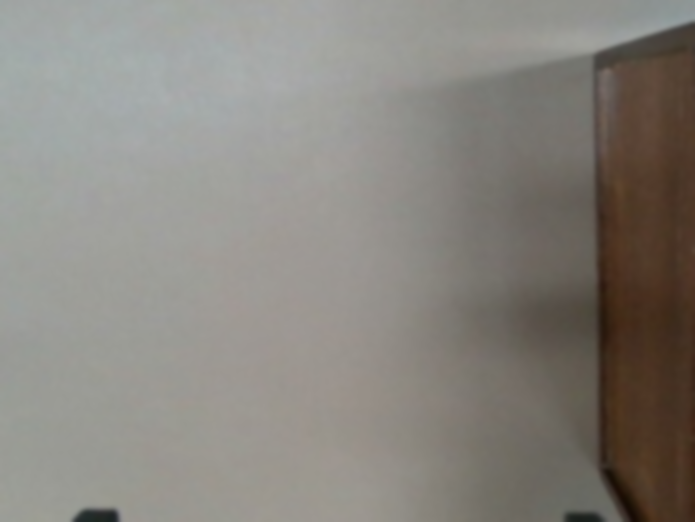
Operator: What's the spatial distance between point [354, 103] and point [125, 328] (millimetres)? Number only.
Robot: 269
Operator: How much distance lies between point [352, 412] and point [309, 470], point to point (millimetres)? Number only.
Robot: 66
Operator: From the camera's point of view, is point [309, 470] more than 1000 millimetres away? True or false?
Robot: False.
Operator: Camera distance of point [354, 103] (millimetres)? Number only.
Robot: 593
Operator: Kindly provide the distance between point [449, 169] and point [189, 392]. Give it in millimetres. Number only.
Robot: 290
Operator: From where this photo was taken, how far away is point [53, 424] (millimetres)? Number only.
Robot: 665
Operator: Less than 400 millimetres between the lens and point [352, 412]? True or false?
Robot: False.
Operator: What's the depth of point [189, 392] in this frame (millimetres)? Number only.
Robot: 650
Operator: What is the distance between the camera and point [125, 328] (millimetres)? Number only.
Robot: 643
